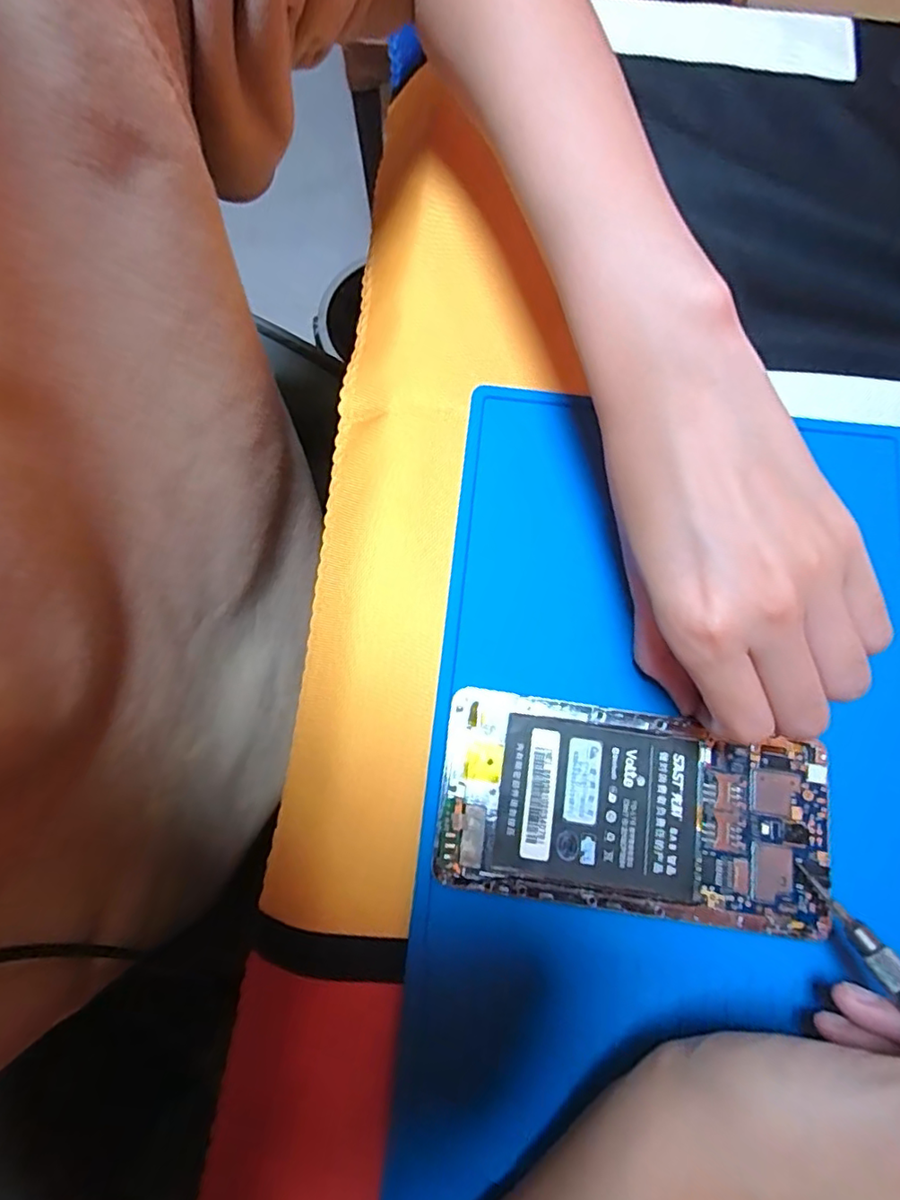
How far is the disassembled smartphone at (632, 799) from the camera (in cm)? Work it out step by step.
Opposite edges: (441, 784), (828, 842)
Physical span across the line of sight ≈ 14.3 cm
Span in the image = √((828 − 441)² + (842 − 784)²) = 391 px
Focal length ≈ 570 px
Distance = focal length × physical span / span in the image = 570 × 14.3 / 391 = 20.8 cm
